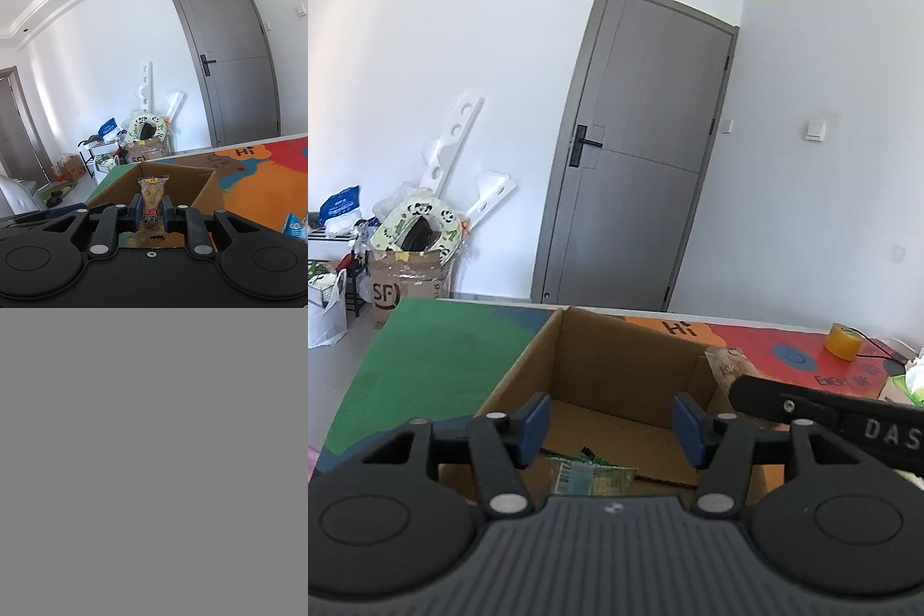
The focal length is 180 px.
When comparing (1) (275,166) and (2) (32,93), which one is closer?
(1) (275,166)

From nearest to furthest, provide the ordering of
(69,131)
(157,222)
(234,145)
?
(157,222), (234,145), (69,131)

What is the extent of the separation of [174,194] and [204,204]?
0.375ft

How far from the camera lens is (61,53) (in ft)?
5.895

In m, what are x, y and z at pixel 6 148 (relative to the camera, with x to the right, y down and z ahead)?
(-2.083, -0.088, 1.872)

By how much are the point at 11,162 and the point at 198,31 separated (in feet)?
9.478

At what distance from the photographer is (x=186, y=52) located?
1566 mm

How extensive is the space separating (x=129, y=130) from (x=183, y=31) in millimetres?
1161

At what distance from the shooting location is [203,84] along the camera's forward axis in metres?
1.675

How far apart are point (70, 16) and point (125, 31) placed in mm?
855

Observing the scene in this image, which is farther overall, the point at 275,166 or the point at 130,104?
the point at 130,104

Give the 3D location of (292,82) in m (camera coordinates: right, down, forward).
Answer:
(1.199, -0.622, 1.091)

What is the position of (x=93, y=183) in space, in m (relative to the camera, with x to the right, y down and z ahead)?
(-0.766, 0.377, 2.132)

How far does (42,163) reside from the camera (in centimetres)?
241.5

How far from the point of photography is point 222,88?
1.653m

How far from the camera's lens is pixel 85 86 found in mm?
1948

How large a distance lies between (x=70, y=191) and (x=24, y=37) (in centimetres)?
244.2

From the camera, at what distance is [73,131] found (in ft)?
7.482

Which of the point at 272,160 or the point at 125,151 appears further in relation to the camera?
the point at 125,151

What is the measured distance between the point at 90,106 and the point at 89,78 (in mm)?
354

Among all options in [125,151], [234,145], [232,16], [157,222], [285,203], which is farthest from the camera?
[125,151]

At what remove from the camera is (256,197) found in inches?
11.58

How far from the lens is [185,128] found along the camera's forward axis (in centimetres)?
192.5
